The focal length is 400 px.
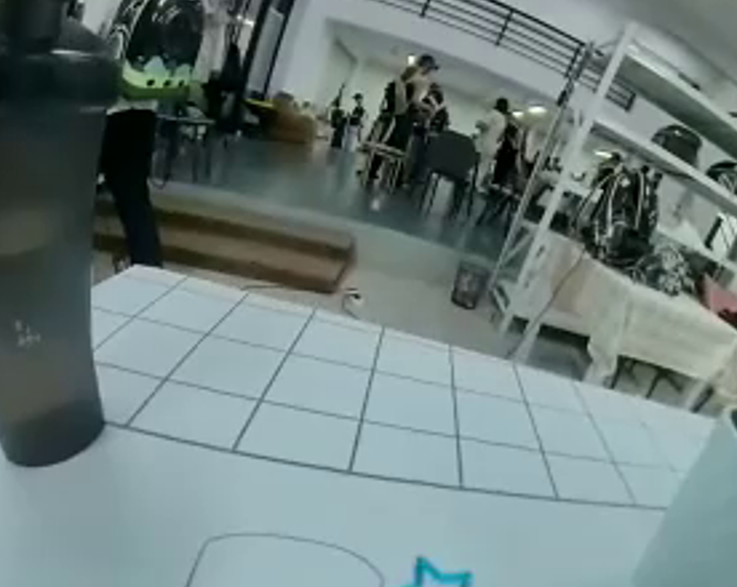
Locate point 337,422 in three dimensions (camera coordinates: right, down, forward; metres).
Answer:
(-0.023, 0.083, 0.269)

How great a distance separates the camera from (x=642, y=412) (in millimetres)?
348

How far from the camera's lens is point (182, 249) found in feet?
8.073

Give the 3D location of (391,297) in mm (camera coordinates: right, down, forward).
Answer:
(136, 23, 2603)

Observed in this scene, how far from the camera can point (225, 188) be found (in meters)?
3.125

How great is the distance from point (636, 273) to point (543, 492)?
1379 mm

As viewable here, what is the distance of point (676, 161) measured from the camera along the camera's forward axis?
1.936 meters

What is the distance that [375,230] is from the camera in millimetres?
2983

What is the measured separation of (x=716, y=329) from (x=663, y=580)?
1456mm

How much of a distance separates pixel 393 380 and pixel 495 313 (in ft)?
8.022

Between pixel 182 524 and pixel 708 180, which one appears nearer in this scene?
pixel 182 524

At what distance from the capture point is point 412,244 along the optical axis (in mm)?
2980

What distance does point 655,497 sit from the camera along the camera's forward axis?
0.225m

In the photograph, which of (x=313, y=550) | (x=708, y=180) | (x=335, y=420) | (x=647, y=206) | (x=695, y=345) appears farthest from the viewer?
(x=708, y=180)

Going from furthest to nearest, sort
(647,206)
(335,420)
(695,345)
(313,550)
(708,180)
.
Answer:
1. (708,180)
2. (647,206)
3. (695,345)
4. (335,420)
5. (313,550)

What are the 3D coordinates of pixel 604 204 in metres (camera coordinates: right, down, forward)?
(0.897, -0.406, 1.449)

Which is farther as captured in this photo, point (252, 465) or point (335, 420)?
point (335, 420)

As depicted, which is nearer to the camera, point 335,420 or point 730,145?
point 335,420

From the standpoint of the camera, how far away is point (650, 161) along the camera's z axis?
229.4 cm

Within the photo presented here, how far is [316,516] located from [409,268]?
9.390 ft

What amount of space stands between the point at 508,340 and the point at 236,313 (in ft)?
7.300

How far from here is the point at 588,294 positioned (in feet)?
4.455

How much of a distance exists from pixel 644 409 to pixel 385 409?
0.296 m
